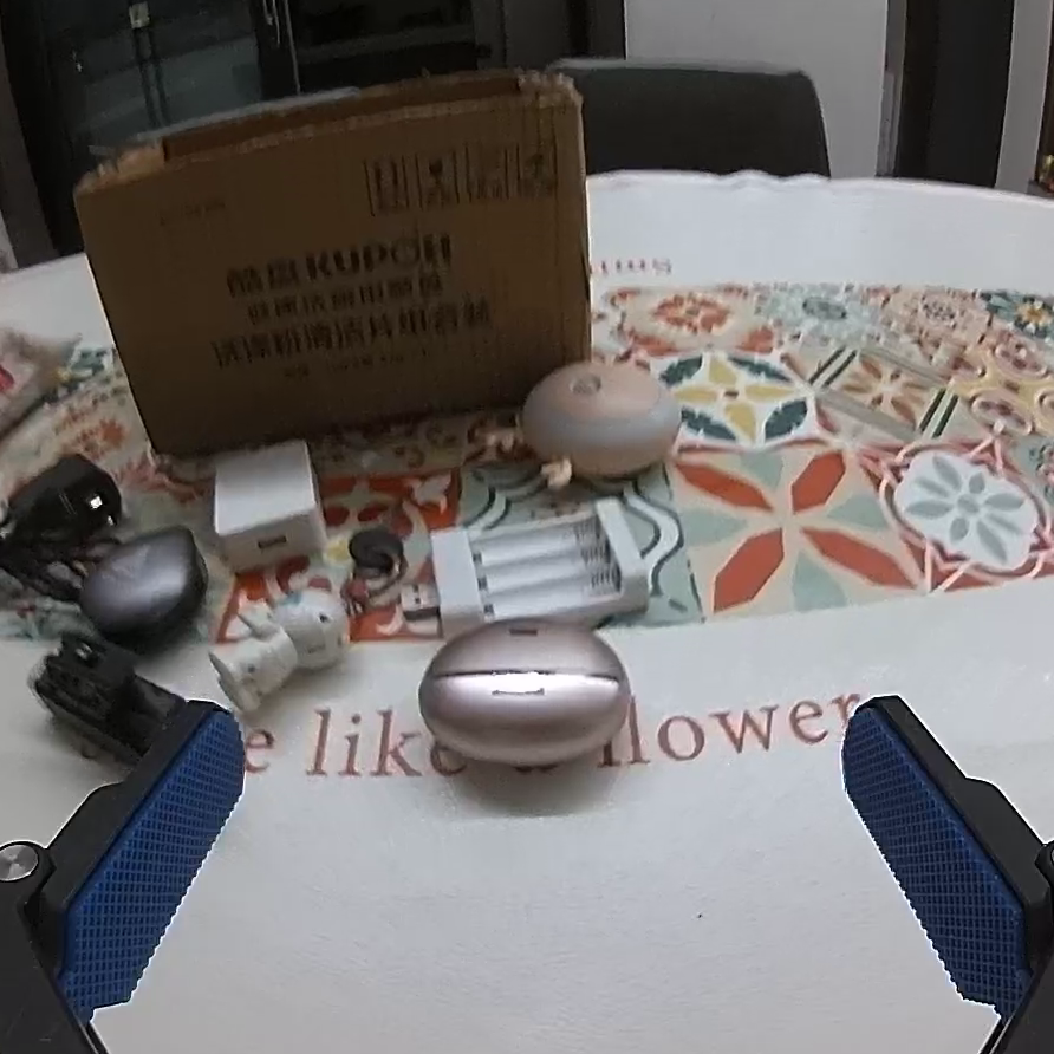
When grasped by the same hand, would the open cardboard box at pixel (340, 287) stick out further from the fingers than the beige pebble-shaped gadget?
yes
If a scanner moves across this frame left to right, which of the beige pebble-shaped gadget or the white charger cube at pixel (264, 501) gets scanned earlier?
the white charger cube
After a horizontal flip of the image, would the white battery charger sit on the right side of the white charger cube at pixel (264, 501)?
no
If both were equally far from the lens, would the open cardboard box at pixel (340, 287) block less of the view behind it than the white charger cube at pixel (264, 501)?
no
